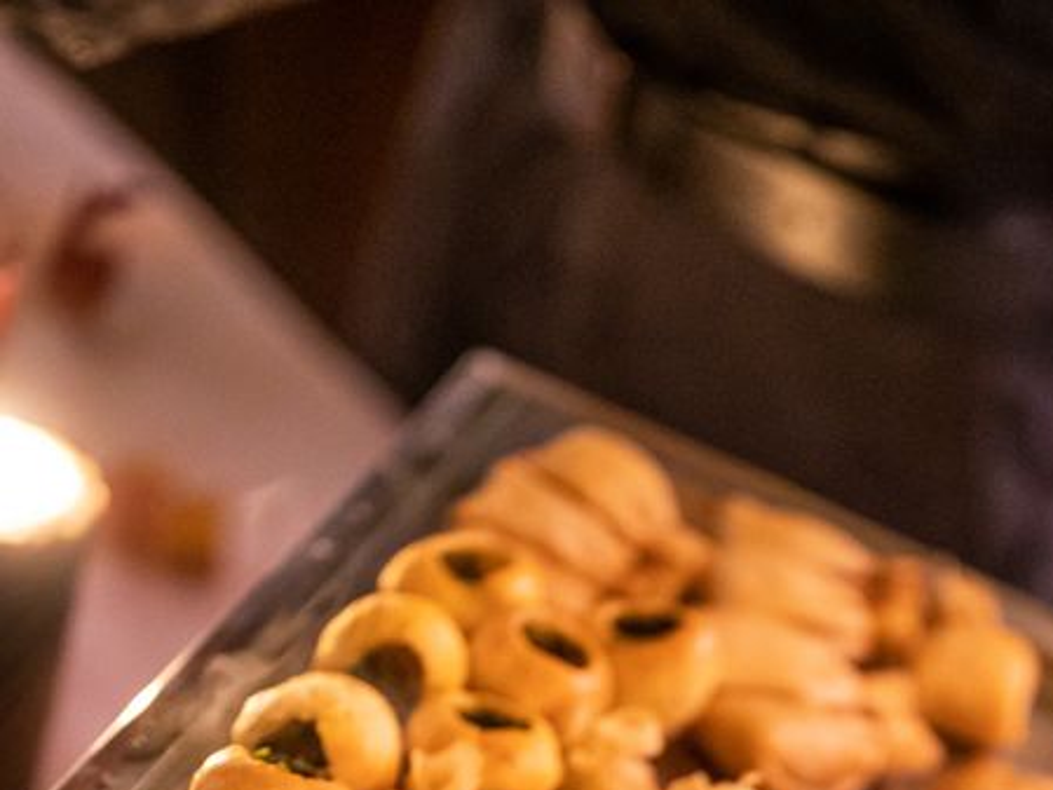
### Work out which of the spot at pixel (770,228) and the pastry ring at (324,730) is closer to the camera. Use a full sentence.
In the comparison between the spot at pixel (770,228) and the pastry ring at (324,730), the closer to the camera is the pastry ring at (324,730).

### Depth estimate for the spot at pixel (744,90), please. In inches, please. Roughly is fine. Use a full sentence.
Along the camera's viewing axis, the spot at pixel (744,90) is 33 inches out.

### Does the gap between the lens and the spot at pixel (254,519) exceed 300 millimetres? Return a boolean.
true

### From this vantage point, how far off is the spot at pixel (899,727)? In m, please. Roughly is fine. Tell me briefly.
The depth of the spot at pixel (899,727) is 0.76 metres.

